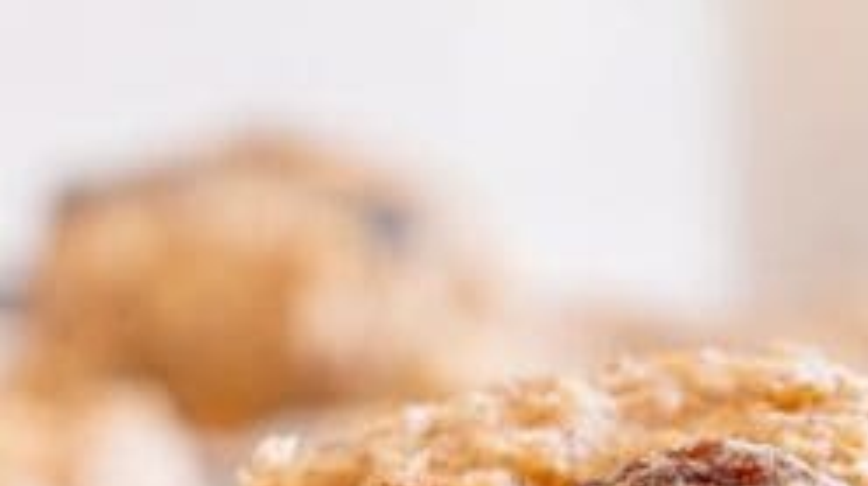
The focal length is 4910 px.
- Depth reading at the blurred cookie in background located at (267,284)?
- 0.511 m.
